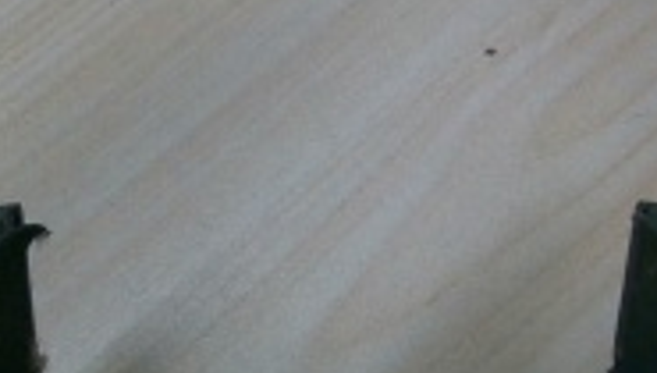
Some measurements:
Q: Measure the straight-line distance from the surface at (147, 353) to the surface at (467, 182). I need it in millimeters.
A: 59 mm.
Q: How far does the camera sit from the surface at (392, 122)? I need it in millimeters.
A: 136 mm.
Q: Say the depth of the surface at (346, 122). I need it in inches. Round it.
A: 5 in.
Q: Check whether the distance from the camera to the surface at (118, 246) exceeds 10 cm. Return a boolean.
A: True
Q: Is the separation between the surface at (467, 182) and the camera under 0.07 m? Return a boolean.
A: False
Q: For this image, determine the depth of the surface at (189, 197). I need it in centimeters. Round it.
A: 13 cm.
